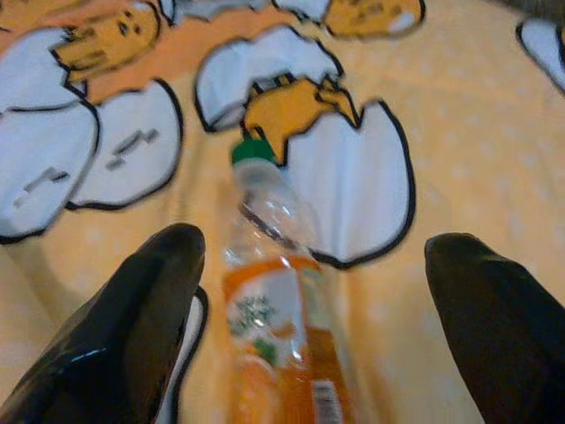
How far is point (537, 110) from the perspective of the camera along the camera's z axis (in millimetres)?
271

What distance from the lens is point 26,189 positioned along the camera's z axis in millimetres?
260

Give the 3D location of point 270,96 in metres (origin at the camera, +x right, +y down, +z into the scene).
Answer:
(-0.012, -0.094, 0.294)

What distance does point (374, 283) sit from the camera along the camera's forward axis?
20.1 cm

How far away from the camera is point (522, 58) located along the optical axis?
30.8cm

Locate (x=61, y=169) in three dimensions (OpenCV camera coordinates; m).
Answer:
(-0.170, -0.032, 0.270)

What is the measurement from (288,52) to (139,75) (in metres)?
0.14

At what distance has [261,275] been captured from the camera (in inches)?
6.91

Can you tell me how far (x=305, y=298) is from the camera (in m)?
0.17

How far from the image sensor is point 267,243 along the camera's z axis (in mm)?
193

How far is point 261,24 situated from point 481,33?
0.696 feet

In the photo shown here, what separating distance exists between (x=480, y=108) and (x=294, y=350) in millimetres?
236

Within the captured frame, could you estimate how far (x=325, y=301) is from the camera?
0.600 feet

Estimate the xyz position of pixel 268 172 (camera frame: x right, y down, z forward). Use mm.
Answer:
(-11, -24, 227)

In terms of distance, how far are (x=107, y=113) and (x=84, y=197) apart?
0.09m

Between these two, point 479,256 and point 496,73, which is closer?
point 479,256

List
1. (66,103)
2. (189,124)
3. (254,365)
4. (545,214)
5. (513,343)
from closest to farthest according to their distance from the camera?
(513,343) → (254,365) → (545,214) → (189,124) → (66,103)

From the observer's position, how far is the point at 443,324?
9.4cm

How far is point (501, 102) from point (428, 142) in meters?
0.08

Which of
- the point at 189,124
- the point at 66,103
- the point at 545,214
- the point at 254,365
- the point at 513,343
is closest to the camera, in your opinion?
the point at 513,343

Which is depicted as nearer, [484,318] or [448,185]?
[484,318]

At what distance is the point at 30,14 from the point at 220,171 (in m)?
0.39

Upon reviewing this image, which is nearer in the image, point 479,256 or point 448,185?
point 479,256
